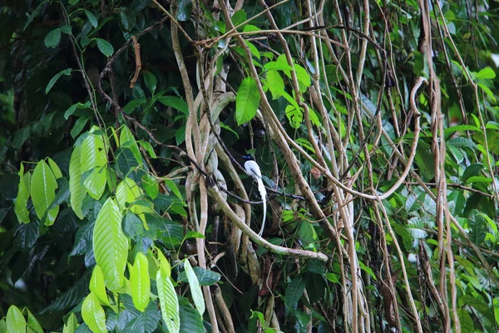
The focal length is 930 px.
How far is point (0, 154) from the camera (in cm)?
446.5
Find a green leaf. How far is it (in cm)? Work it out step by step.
Location: (111, 245)
Opposite edges: (107, 199), (114, 291)
Size in the image = √((114 − 107)² + (291 − 199)²) = 92 px
Real size ≈ 30.0 cm
Distance = focal length × real size / size in the image = 930 × 30.0 / 92 = 303.3 cm
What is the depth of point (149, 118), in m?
4.160
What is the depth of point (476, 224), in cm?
419.1
